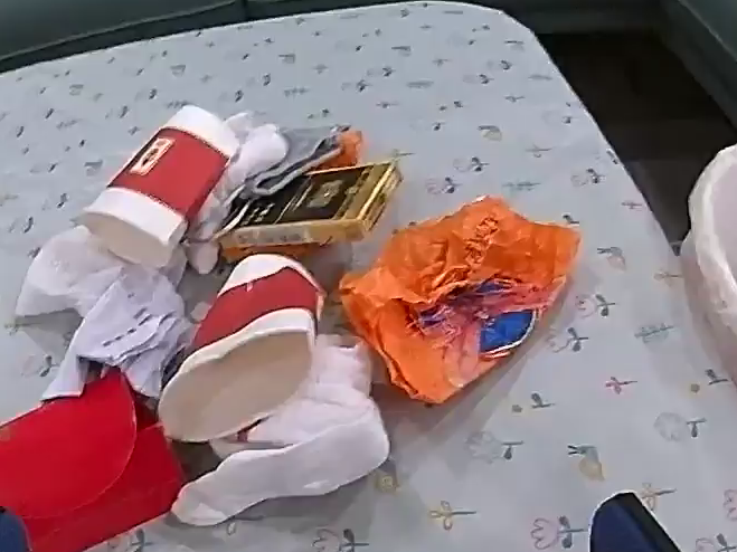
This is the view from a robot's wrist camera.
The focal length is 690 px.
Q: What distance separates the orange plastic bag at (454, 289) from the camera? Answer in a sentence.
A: That's 35.4 centimeters.
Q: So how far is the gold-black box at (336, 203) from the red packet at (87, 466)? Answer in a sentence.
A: My estimate is 18.0 centimeters.
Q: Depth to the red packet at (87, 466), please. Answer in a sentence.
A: That's 28.3 centimeters.
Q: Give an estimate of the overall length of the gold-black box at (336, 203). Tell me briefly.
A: Around 9.1 centimeters long.
